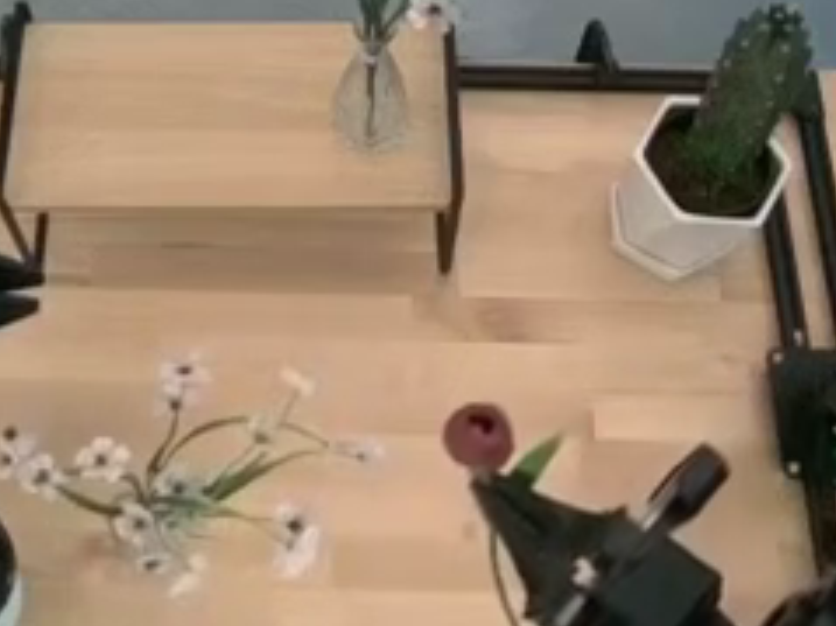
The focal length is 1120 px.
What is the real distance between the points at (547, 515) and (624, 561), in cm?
4.4
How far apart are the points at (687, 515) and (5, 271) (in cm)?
47.2
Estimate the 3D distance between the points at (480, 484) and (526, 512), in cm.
2.8
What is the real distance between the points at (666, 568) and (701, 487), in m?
0.076
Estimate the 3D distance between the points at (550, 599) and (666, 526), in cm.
8.2
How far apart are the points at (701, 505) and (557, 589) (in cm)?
8.7
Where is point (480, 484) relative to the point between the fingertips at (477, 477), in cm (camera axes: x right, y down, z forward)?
0.1, 0.2, -0.7
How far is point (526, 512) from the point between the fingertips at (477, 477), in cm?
3.1
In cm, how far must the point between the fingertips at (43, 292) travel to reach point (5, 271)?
3.2
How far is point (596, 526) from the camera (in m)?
0.565
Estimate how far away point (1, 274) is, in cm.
77.6
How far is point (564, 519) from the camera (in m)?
0.577
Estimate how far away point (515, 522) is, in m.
0.579
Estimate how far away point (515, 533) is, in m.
0.576
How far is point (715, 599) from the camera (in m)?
0.519
